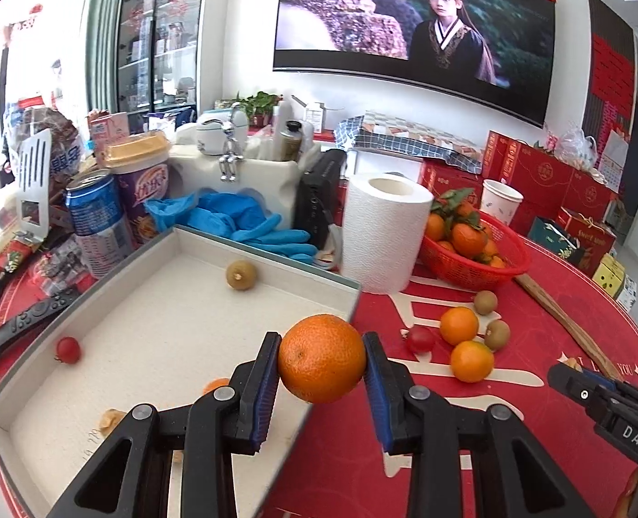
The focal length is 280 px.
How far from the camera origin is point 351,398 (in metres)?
0.176

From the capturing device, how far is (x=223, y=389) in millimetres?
77

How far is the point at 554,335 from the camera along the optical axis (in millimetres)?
226

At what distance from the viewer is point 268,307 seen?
0.235m

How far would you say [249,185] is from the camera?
0.285 meters

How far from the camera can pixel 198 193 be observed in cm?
30.1

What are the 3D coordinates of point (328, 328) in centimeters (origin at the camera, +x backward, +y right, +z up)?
(-10.2, 0.4, -2.6)

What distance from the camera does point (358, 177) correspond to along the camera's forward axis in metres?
0.254

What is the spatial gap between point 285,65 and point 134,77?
1.316 metres

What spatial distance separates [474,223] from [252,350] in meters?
0.265

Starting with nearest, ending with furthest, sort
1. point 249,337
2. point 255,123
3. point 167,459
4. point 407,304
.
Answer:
point 167,459 → point 249,337 → point 407,304 → point 255,123

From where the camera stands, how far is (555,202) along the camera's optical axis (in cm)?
108.7

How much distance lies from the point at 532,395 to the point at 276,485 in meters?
0.217

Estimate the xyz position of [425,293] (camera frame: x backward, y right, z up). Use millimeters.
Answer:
(-274, 110, -35)

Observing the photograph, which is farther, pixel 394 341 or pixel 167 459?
pixel 394 341

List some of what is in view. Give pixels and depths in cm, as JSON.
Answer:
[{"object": "orange", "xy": [322, 359], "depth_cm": 9.4}, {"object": "grey tray", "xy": [254, 265], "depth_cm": 25.3}]

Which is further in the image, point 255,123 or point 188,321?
point 255,123

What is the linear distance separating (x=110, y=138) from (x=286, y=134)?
21.5 cm
